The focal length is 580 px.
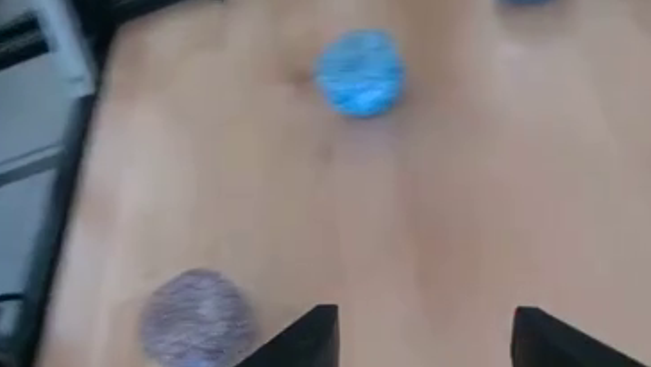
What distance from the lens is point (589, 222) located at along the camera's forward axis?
322 millimetres

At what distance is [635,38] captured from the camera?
0.392m

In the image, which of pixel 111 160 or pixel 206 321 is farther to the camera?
pixel 111 160

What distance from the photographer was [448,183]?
0.379 m

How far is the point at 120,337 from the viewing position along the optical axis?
40.6 cm

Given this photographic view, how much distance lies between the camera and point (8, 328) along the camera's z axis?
441mm

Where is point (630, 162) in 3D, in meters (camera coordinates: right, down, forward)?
(0.183, -0.013, 0.335)

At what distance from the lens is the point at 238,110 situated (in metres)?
0.511

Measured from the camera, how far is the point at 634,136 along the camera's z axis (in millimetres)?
345

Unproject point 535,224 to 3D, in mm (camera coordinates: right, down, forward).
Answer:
(125, 24, 335)

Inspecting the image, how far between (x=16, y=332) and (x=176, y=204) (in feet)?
0.481

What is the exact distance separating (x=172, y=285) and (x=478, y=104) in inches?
9.41

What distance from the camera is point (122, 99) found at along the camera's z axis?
1.947 feet

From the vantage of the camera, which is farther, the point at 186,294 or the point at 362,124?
the point at 362,124

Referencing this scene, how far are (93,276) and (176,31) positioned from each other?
0.957 ft

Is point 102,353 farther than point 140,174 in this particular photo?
No

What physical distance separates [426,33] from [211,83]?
0.659 feet

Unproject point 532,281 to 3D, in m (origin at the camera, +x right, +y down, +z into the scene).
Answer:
(0.116, 0.055, 0.313)

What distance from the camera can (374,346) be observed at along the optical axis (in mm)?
327

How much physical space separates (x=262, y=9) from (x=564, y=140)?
13.64 inches

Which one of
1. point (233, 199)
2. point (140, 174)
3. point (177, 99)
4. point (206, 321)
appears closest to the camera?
point (206, 321)

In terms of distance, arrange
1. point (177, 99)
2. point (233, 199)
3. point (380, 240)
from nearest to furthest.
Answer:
point (380, 240) < point (233, 199) < point (177, 99)

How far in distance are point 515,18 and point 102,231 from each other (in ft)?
1.206
